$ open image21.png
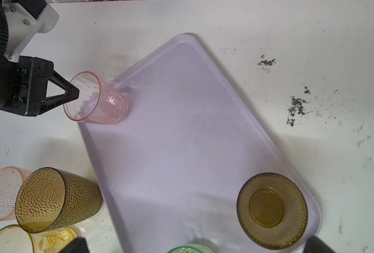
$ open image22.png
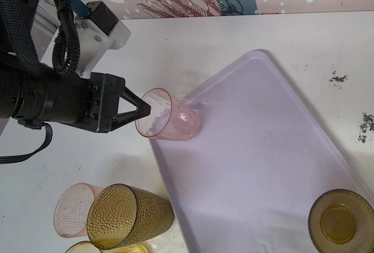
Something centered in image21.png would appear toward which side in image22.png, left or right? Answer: Right
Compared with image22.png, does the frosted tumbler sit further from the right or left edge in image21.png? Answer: Right
